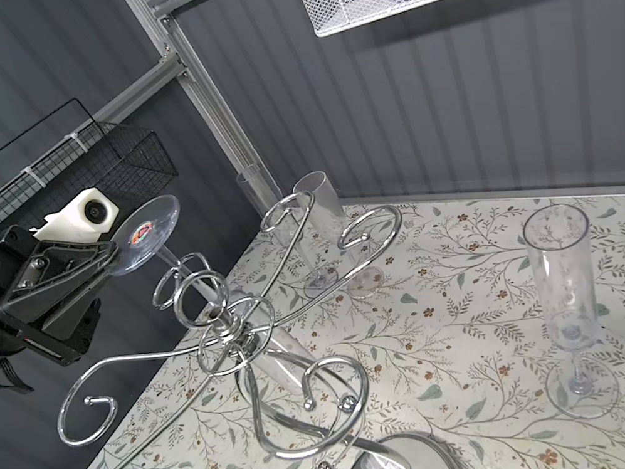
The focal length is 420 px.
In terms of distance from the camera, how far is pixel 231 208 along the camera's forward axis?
3.411 ft

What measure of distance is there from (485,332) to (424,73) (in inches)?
15.50

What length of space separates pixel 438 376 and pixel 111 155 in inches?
26.41

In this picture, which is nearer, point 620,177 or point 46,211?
point 620,177

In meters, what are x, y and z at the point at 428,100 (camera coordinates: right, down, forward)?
(0.199, -0.212, 0.709)

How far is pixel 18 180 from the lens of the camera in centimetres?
70.7

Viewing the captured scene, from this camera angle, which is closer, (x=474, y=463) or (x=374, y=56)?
(x=474, y=463)

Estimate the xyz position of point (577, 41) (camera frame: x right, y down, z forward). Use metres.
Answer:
(0.348, -0.236, 0.534)

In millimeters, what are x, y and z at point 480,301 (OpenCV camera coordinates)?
(245, 92, 587)

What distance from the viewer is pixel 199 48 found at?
905 mm

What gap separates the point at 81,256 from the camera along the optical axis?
0.35 meters

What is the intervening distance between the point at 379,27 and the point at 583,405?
0.57 meters

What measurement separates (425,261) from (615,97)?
1.137ft

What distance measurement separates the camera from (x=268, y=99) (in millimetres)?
907

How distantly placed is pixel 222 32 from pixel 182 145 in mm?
234

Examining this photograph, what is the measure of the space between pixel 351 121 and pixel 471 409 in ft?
1.78

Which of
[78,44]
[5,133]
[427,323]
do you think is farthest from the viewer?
[78,44]

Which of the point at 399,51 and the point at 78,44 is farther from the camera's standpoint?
the point at 78,44

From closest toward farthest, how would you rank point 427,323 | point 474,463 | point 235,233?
point 474,463, point 427,323, point 235,233

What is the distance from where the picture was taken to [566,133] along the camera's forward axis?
622mm

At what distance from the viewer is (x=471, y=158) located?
73.9 centimetres

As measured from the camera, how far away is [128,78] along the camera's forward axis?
2.821 ft

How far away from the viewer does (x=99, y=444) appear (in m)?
0.81
